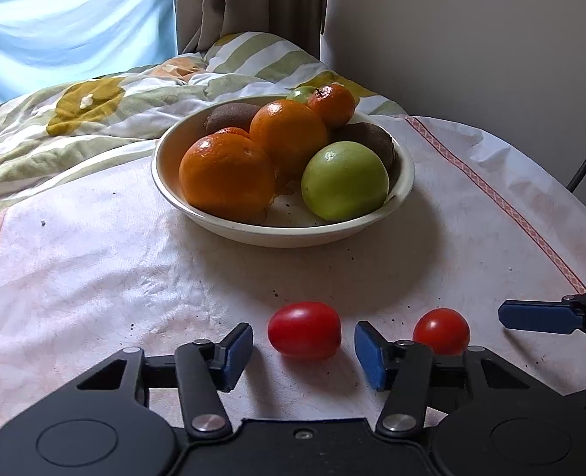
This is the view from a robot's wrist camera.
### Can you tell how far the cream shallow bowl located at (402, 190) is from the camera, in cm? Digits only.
20.8

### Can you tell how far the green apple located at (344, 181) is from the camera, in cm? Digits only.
19.0

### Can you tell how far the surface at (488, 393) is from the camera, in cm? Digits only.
6.2

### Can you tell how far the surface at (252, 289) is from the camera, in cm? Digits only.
18.8

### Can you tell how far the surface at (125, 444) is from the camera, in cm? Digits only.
4.7

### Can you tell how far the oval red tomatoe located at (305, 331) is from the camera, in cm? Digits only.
14.3

